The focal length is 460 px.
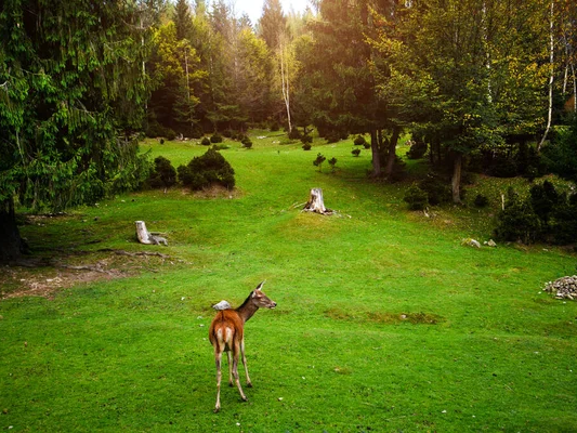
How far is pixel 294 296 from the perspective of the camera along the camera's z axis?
15080 mm

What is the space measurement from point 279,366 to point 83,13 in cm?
1361

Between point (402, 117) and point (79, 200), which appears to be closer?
point (79, 200)

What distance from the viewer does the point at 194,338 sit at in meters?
11.2

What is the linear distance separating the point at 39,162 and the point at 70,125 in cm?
174

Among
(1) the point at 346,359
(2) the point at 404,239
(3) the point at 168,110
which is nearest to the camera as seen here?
(1) the point at 346,359

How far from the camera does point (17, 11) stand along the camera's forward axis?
14.3m

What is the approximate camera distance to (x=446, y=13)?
2686 centimetres

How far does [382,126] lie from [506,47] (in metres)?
9.01

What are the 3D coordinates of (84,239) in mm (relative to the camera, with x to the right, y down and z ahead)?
(-9634, 1102, 21623)

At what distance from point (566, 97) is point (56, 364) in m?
41.3

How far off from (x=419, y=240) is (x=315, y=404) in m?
16.6

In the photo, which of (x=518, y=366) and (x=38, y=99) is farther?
(x=38, y=99)

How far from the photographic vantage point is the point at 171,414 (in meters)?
7.71

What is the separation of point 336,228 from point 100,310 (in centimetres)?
1340

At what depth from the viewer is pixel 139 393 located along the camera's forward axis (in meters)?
8.42

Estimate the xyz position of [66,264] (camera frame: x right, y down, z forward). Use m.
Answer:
(-8.30, 1.80, 17.09)

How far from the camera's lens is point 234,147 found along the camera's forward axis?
50764mm

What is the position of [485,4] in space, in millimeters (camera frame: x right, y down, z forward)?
(11887, -12771, 27772)

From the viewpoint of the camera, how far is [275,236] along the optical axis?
901 inches

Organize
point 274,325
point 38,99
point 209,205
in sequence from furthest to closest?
point 209,205
point 38,99
point 274,325

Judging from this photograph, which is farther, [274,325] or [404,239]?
[404,239]

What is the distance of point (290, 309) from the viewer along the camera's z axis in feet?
45.9
